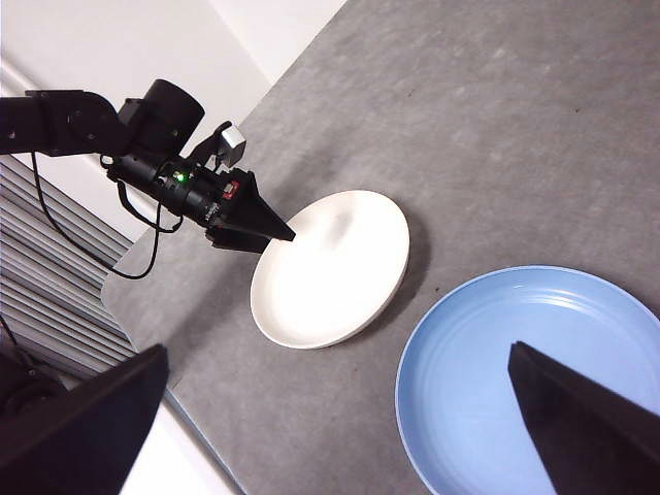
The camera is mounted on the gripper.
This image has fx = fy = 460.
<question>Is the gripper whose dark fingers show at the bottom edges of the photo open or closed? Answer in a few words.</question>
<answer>It is open</answer>
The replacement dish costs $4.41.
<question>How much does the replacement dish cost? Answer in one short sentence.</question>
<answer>The replacement dish costs $4.41.</answer>
<question>The gripper must shift which way to line up with the blue plate seen at [476, 376], left or right?</question>
<answer>Right</answer>
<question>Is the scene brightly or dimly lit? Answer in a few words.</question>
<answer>Brightly lit</answer>
<question>how far from the white plate seen at [330, 268] are the gripper tips right now</question>
<answer>About 15.8 inches</answer>
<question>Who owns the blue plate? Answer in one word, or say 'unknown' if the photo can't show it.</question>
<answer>Unknown</answer>
